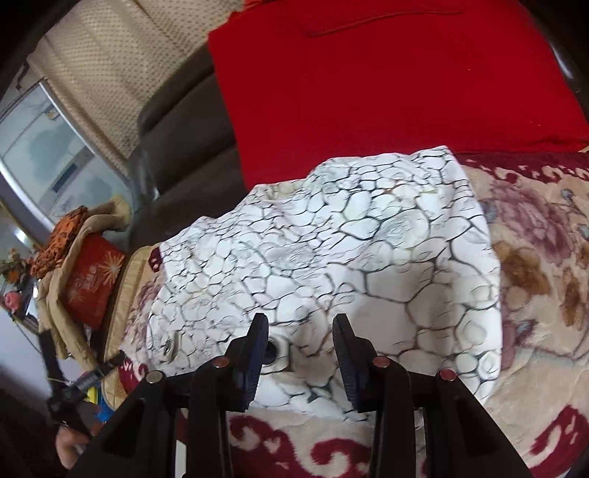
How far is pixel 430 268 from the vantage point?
0.546ft

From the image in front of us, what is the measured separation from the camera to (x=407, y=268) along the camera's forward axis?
18.0cm

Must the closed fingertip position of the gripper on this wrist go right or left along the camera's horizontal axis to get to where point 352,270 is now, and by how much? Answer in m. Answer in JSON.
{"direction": "right", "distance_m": 0.051}

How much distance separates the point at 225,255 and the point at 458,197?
0.950ft

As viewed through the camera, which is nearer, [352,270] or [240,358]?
[240,358]

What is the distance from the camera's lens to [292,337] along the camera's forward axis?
183 millimetres

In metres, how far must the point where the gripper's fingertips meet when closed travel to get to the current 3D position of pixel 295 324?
0.067

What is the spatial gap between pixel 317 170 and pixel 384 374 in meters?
0.311

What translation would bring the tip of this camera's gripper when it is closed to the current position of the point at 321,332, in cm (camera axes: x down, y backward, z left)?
(2.6, -4.8, -1.9)

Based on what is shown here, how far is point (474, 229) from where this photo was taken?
155 mm

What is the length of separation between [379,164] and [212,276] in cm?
26.4

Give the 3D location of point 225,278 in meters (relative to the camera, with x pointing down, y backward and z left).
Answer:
(0.028, -0.274, 0.090)

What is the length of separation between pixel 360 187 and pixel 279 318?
17.9cm

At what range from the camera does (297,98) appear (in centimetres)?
37.6

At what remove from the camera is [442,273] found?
0.157 m

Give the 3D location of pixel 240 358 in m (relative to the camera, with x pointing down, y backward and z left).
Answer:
(0.041, -0.082, 0.022)

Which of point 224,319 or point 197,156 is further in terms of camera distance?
point 197,156

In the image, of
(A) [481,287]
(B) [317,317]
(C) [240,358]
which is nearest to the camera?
(C) [240,358]

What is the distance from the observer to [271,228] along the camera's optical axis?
0.297 meters

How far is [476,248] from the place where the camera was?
14.7 centimetres

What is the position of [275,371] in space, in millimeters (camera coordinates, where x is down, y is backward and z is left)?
(94, -168, 18)

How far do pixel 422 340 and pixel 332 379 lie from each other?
71 mm

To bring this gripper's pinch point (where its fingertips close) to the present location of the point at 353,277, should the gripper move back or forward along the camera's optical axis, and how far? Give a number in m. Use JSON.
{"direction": "forward", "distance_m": 0.074}

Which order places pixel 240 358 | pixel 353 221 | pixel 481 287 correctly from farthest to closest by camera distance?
pixel 353 221 > pixel 481 287 > pixel 240 358

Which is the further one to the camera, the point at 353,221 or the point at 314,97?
the point at 314,97

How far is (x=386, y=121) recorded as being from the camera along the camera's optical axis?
13.17 inches

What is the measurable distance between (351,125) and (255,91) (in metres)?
0.227
